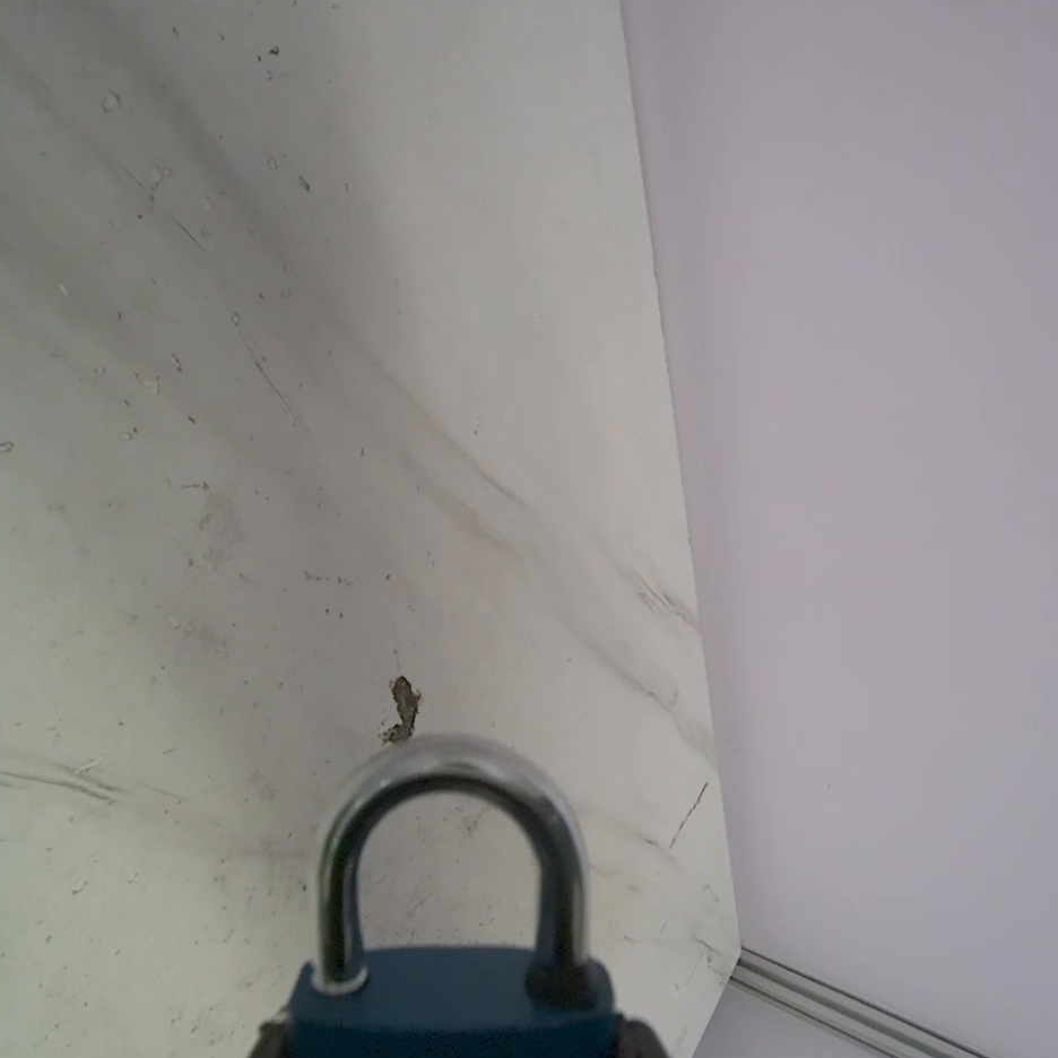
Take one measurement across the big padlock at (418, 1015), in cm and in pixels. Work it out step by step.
Physical size ≈ 3.7 cm
Opposite edges: (289, 1012), (616, 1022)
Size in pixels = sqrt((616 - 289)^2 + (1022 - 1012)^2) = 327 px
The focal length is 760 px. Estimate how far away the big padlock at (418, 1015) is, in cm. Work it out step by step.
Distance = focal length * physical size / size in pixels = 760 * 3.7 / 327 = 8.6 cm
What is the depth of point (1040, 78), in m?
0.32
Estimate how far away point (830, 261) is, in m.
0.41
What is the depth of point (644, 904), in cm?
59.7
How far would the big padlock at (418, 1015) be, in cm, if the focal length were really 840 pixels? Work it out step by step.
Distance = focal length * physical size / size in pixels = 840 * 3.7 / 327 = 9.5 cm
